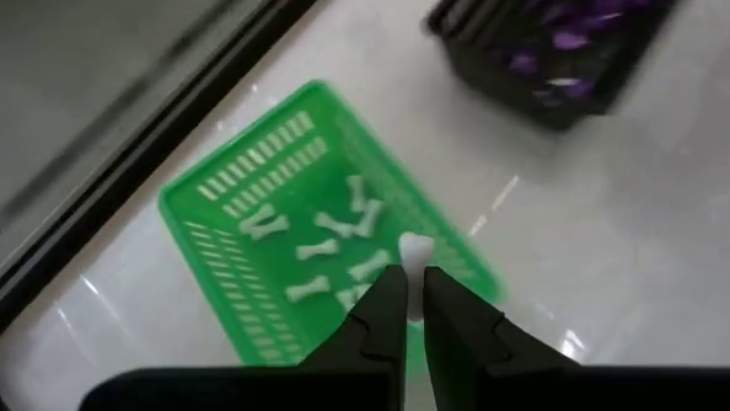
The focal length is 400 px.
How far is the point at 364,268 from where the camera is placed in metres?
0.24

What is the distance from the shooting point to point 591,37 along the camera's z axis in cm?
25.8

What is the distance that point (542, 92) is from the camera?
0.685 ft

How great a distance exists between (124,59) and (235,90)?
53.52 inches

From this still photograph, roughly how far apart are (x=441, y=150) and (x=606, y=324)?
5.40 inches

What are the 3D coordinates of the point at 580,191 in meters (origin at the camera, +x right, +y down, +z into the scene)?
(0.129, -0.008, 0.232)

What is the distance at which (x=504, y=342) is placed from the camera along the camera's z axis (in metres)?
0.06

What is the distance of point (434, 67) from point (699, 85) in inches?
6.52

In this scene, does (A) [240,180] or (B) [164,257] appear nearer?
(A) [240,180]

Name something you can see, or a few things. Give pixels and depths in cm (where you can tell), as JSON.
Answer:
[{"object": "green basket", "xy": [232, 185], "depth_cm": 23.7}, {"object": "white trinket", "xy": [413, 252]}]

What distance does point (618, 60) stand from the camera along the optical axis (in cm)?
21.2

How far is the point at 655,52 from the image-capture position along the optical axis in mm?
252

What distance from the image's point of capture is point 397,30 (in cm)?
29.5

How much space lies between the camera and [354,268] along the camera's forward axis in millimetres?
240

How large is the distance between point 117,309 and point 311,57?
0.725 feet

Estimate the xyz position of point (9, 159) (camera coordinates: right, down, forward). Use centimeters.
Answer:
(-116.8, -15.1, 134.0)

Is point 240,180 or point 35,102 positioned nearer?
point 240,180

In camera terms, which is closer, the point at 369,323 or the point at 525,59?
the point at 369,323
